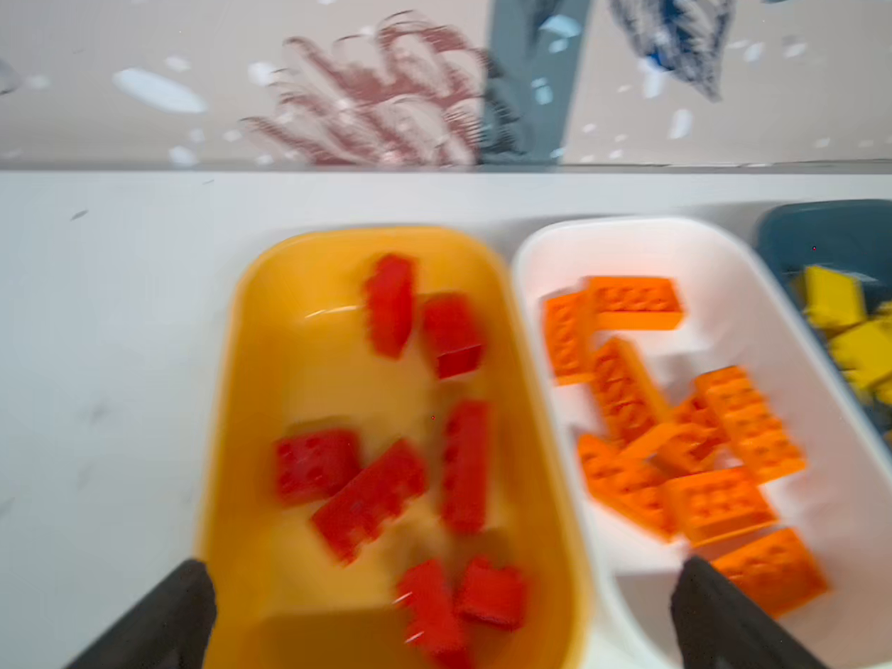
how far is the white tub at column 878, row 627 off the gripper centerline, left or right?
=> About 0.202 metres right, I think.
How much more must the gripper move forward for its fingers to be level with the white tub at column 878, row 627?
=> Roughly 0.069 metres ahead of the tips.
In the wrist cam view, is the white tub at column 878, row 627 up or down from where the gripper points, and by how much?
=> That's 0.133 metres down, gripper frame.
